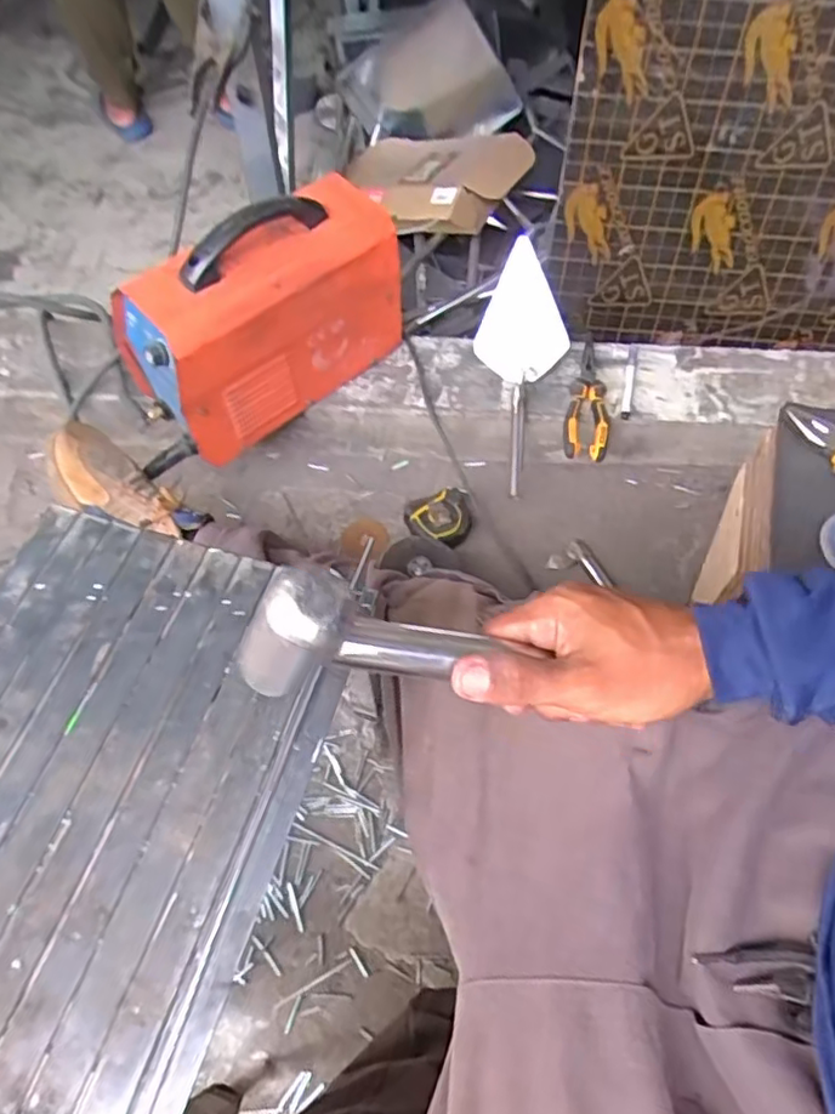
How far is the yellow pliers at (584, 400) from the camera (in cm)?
94.0
